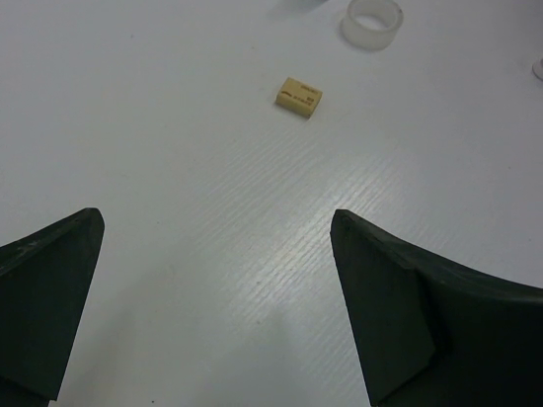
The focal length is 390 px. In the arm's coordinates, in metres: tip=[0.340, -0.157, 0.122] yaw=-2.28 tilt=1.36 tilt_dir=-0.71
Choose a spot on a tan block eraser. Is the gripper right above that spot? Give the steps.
Tan block eraser: at (298, 98)
Where the gripper would land: (224, 284)
Offset right in the picture ≈ 0.059 m
Offset up in the picture ≈ 0.144 m
Picture right, in the arm's axes = (cos(yaw), sin(yaw)) = (cos(-2.28), sin(-2.28)) = (-0.651, -0.759)
Picture up, in the arm's axes = (-sin(yaw), cos(yaw)) = (0.759, -0.651)
Move = offset right × picture right + offset up × picture up = 0.059 × (-0.651, -0.759) + 0.144 × (0.759, -0.651) = (0.071, -0.139) m
Target = tip + move = (0.340, -0.157) + (0.071, -0.139) = (0.411, -0.296) m
Distance to move = √(0.071² + (-0.139)²) = 0.156 m
Lined up (within 0.02 m)? 0.156 ≥ 0.02, so no
